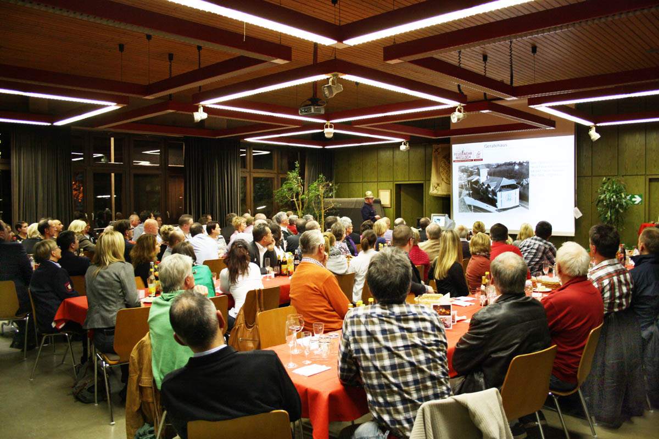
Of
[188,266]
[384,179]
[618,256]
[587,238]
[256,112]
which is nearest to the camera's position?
[188,266]

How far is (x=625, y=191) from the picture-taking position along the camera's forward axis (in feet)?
37.2

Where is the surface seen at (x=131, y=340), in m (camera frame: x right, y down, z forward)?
(-1.68, 1.03, 4.17)

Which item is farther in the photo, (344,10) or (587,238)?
(587,238)

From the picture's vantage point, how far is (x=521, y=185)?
41.1ft

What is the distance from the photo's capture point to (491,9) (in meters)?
3.71

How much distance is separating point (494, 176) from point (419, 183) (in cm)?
274

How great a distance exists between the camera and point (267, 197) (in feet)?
52.4

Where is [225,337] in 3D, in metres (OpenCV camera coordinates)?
(-1.04, 1.18, 4.91)

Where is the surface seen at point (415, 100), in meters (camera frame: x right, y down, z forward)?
(1.45, -2.00, 8.23)

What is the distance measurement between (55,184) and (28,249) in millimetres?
3694

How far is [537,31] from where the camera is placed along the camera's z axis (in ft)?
14.5

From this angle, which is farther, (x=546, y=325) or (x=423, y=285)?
(x=423, y=285)

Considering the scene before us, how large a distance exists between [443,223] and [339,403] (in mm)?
10644

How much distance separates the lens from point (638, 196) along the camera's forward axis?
36.9 feet

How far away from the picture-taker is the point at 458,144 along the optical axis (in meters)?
13.6

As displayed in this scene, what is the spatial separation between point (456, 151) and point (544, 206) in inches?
111

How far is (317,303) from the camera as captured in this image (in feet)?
12.2

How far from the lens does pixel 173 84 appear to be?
21.1ft

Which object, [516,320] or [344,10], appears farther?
[344,10]

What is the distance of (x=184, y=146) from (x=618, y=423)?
11958 millimetres

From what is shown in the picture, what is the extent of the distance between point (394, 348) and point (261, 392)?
2.13 ft

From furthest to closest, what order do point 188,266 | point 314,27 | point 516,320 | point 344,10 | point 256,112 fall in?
point 256,112 > point 344,10 > point 314,27 > point 188,266 > point 516,320
